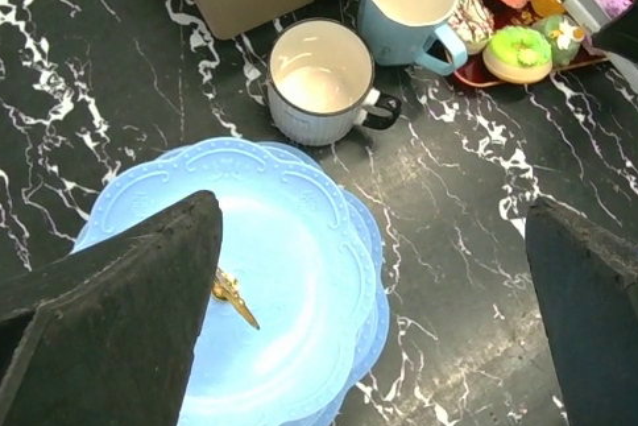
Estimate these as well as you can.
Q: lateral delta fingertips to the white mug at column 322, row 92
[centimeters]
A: My estimate is 4.4cm left.
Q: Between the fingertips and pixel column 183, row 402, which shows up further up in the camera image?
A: The fingertips are further up in the camera image.
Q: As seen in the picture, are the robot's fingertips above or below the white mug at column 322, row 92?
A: In the picture, the robot's fingertips are below the white mug at column 322, row 92.
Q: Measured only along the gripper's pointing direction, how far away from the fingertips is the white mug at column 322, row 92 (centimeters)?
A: 23.7cm along the approach axis.
